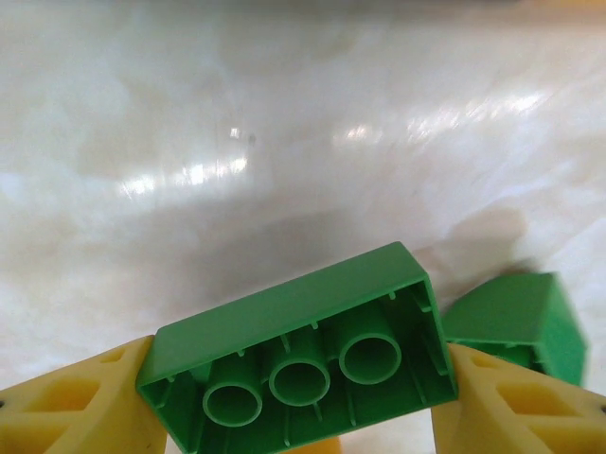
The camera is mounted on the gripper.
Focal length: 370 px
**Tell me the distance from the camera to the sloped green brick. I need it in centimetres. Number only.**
10.6

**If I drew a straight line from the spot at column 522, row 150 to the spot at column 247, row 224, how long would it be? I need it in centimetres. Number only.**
8.7

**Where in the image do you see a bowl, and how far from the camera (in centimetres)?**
not in view

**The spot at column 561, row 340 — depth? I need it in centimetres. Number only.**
10.5

